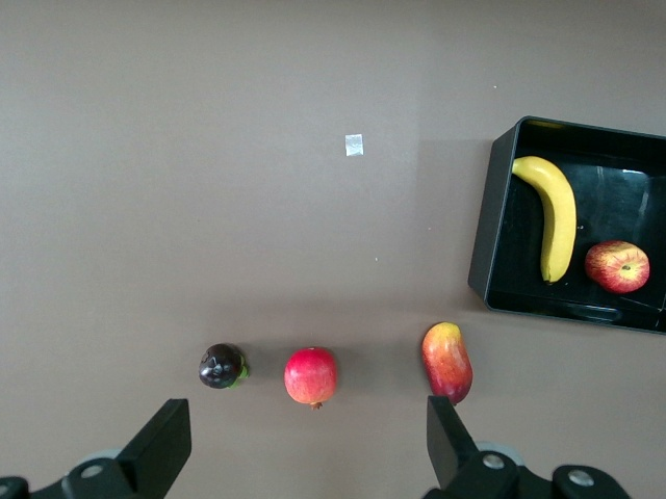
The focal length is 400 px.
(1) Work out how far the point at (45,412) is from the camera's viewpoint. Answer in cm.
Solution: 62.9 centimetres
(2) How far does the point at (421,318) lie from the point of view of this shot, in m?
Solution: 0.607 metres
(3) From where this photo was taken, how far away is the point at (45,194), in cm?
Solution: 59.0 centimetres
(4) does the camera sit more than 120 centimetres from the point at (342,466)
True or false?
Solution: False
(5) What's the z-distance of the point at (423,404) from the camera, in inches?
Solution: 24.5 inches
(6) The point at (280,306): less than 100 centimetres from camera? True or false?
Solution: True
